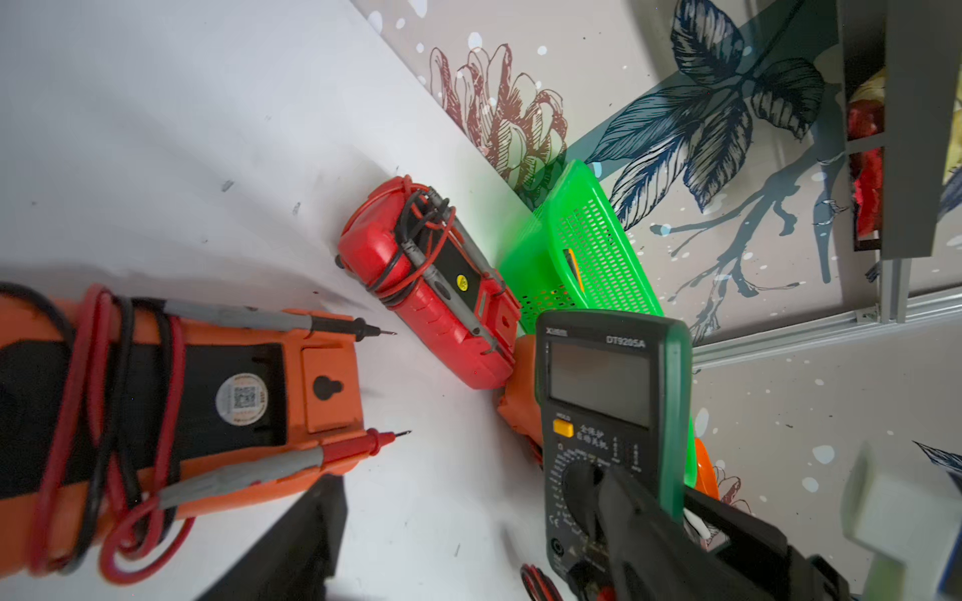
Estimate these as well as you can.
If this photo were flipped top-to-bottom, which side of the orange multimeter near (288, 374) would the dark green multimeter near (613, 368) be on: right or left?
right
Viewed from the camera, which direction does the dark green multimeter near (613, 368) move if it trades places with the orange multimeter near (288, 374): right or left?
left
